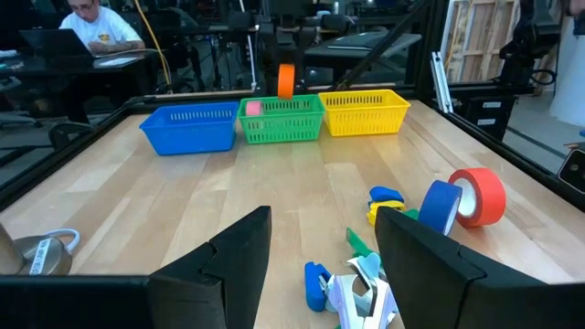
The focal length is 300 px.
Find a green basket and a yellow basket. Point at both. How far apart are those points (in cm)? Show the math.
Green basket: pixel (289, 122), depth ≈ 50.2 cm
Yellow basket: pixel (366, 112), depth ≈ 51.7 cm
Offset in the image plane ≈ 13.7 cm
Depth offset = 51.7 − 50.2 = 1.5 cm
Distance = √(offset in the image plane² + depth offset²) = √(13.7² + 1.5²) = 13.8 cm
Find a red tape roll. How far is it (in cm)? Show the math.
Location: (482, 205)
Edges: (473, 168), (485, 225)
Span in the image = √((485 − 473)² + (225 − 168)²) = 58 px
Actual span ≈ 5.9 cm
Distance from the camera = focal length × actual span / span in the image = 300 × 5.9 / 58 = 30.5 cm
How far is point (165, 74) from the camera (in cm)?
232.8
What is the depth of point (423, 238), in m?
0.08
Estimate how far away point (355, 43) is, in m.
1.16
